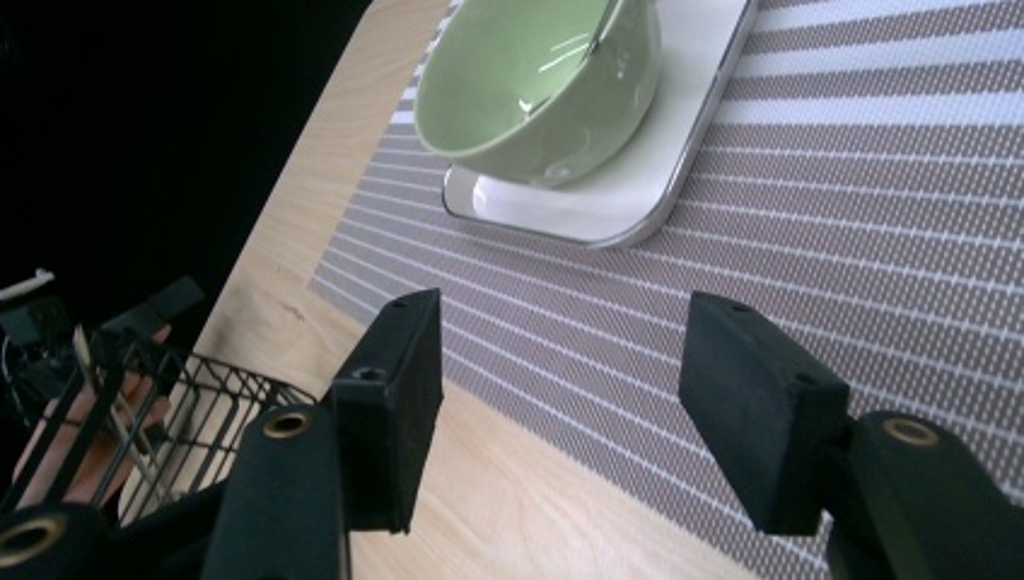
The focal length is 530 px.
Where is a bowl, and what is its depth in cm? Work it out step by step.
Position in the image: (539, 80)
Edges: (419, 94), (653, 94)
Apparent span = 653 - 419 = 234 px
Real span ≈ 11.4 cm
Distance = focal length · real span / apparent span = 530 · 11.4 / 234 = 25.8 cm
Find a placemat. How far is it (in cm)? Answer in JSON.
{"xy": [848, 218], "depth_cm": 17.3}
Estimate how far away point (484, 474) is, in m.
0.23
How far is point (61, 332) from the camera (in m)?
0.42
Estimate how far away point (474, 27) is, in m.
0.27
